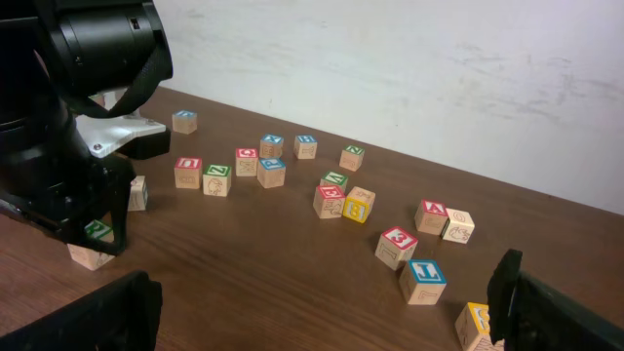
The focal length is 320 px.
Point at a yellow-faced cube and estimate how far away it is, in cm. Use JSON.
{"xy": [361, 199], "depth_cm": 40.0}
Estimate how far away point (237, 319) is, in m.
0.267
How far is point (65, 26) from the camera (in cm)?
16.0
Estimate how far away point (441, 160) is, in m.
0.599
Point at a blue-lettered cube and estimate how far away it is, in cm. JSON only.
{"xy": [271, 170], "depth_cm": 43.4}
